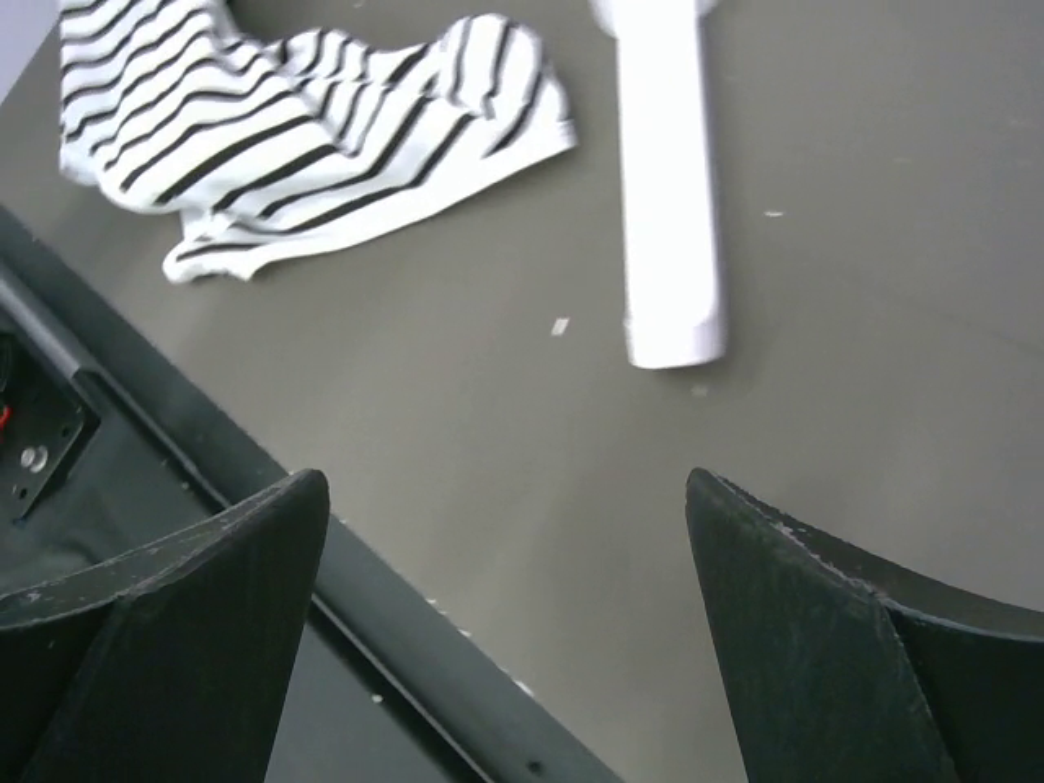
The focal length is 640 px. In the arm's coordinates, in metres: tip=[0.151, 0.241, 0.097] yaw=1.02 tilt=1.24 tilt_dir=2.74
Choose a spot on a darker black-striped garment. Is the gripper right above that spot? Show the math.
Darker black-striped garment: at (310, 142)
Spot straight below the gripper: (608, 531)
Offset right in the picture ≈ -0.123 m
Offset up in the picture ≈ 0.179 m
Picture right, in the arm's axes = (cos(yaw), sin(yaw)) = (cos(1.02), sin(1.02)) = (0.523, 0.852)
Picture up, in the arm's axes = (-sin(yaw), cos(yaw)) = (-0.852, 0.523)
Move = offset right * picture right + offset up * picture up = -0.123 * (0.523, 0.852) + 0.179 * (-0.852, 0.523) = (-0.217, -0.011) m
New position = tip + move = (0.151, 0.241) + (-0.217, -0.011) = (-0.066, 0.230) m
Distance to move = sqrt((-0.217)^2 + (-0.011)^2) = 0.217 m
Lined up (within 0.02 m)? 0.217 >= 0.02, so no
